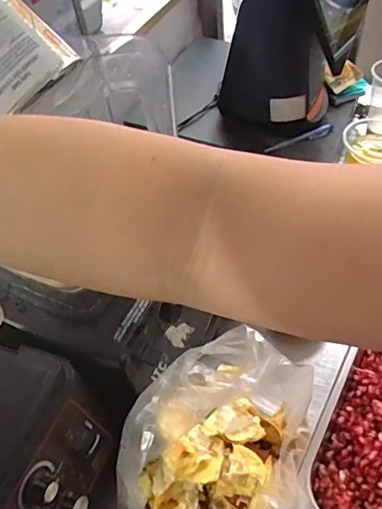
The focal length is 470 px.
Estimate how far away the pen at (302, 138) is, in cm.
80.4
